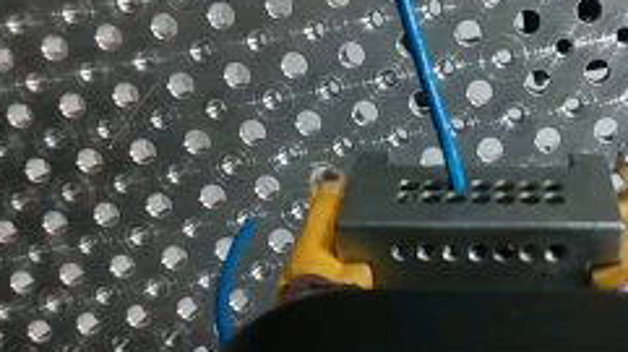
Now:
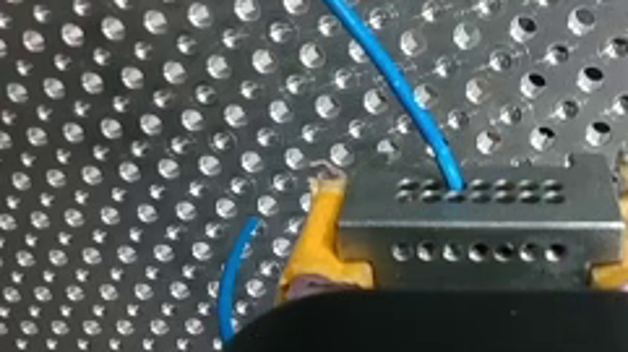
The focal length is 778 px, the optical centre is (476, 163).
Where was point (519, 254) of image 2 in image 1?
moved
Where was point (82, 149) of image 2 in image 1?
out of view
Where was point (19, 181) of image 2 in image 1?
out of view
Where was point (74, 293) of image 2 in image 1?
out of view
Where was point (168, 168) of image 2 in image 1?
out of view
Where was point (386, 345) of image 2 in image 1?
on the gripper
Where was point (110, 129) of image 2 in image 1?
out of view
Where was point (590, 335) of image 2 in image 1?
on the gripper
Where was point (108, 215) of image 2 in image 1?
out of view
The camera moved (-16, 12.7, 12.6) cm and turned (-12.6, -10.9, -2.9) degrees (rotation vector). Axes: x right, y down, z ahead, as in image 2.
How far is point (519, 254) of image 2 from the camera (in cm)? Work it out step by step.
In image 1: it moved, so can't triangulate
Depth by eye ≈ 11.9 cm
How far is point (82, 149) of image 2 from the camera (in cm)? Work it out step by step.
In image 1: out of view, so can't triangulate
Depth by eye ≈ 33.6 cm
